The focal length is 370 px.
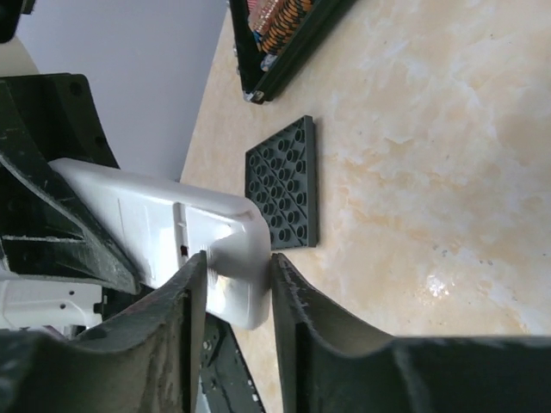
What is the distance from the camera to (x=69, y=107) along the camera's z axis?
19.4 centimetres

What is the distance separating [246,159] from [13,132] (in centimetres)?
31.3

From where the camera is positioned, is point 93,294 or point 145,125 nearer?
point 93,294

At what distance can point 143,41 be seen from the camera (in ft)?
2.06

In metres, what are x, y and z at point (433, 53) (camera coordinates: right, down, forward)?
(0.108, -0.105, 0.264)

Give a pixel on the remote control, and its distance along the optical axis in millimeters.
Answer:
(168, 224), 152 millimeters

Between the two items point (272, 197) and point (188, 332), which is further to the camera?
point (272, 197)

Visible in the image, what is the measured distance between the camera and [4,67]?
184mm

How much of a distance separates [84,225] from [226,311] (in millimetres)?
80

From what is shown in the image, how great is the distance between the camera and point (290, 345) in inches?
3.07

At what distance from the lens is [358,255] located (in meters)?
0.30

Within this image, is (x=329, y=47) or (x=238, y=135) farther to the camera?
(x=238, y=135)

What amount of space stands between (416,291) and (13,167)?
24.7 cm

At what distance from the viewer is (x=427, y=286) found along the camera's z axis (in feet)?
0.82

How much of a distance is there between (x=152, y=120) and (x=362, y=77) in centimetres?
49.7

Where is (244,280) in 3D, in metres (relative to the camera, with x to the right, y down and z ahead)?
(-0.012, 0.029, 0.144)

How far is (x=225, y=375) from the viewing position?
1.563 ft

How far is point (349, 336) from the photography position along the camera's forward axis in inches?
2.85
